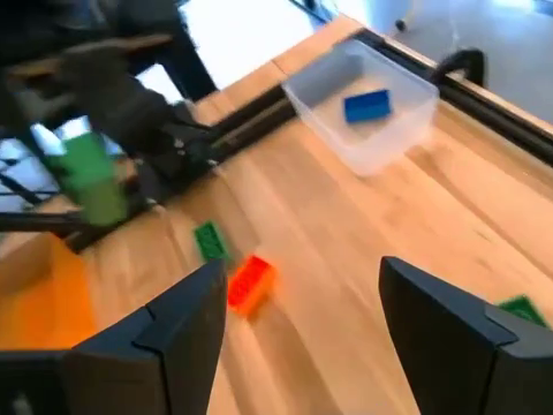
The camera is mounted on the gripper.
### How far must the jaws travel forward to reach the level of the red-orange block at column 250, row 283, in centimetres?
Around 26.2 cm to go.

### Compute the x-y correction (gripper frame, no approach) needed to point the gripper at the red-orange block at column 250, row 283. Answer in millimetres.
The gripper should go 35 mm to the left and 167 mm down.

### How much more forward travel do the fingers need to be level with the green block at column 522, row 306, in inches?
6.5 in along the approach axis.

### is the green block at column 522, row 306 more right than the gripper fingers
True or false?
true

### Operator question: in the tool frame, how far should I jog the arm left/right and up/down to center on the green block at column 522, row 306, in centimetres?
The in-plane displacement from the gripper axis to the green block at column 522, row 306 amounts to 19.9 cm to the right and 13.0 cm down.

